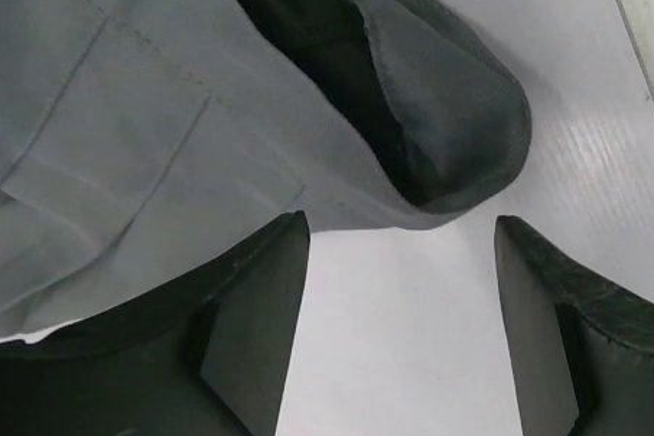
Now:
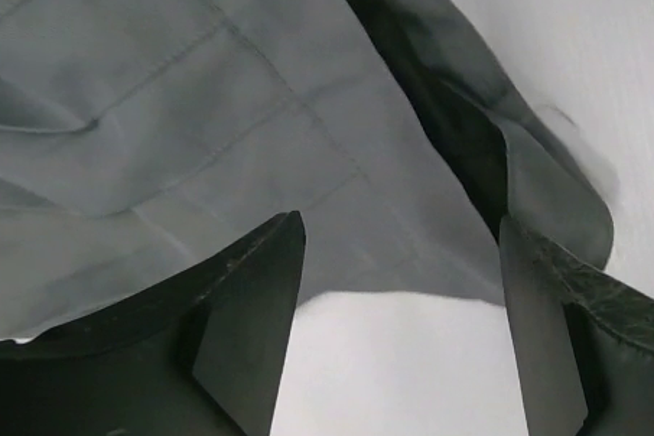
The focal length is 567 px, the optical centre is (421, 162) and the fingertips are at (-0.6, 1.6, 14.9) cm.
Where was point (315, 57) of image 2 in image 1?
out of view
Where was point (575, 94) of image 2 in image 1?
out of view
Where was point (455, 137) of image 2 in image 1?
[298, 26]
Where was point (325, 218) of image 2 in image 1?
[198, 158]
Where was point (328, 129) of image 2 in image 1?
[160, 50]
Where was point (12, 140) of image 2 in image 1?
out of view
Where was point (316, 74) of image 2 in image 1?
out of view
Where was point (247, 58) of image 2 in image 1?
out of view
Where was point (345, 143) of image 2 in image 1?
[185, 64]
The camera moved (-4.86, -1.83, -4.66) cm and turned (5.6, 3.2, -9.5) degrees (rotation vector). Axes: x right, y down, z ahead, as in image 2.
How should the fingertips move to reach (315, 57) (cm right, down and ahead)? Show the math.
Match in image 1: out of view, so can't triangulate
Depth: about 20.4 cm
Right of the camera = (x - centre x) * depth / focal length = (315 - 421) * 20.4 / 567 = -3.8 cm
Down from the camera = (y - centre y) * depth / focal length = (57 - 162) * 20.4 / 567 = -3.8 cm
Offset = (right, down, depth) - fingertips = (-3.8, -3.8, 20.4) - (-0.6, 1.6, 14.9) = (-3.2, -5.4, 5.5) cm
Between the fingers? no
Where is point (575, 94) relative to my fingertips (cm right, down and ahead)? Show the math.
Match in image 1: out of view, so can't triangulate
Depth: about 22.4 cm
Right of the camera = (x - centre x) * depth / focal length = (575 - 421) * 22.4 / 567 = 6.1 cm
Down from the camera = (y - centre y) * depth / focal length = (94 - 162) * 22.4 / 567 = -2.7 cm
Offset = (right, down, depth) - fingertips = (6.1, -2.7, 22.4) - (-0.6, 1.6, 14.9) = (6.7, -4.3, 7.5) cm
Between the fingers? no
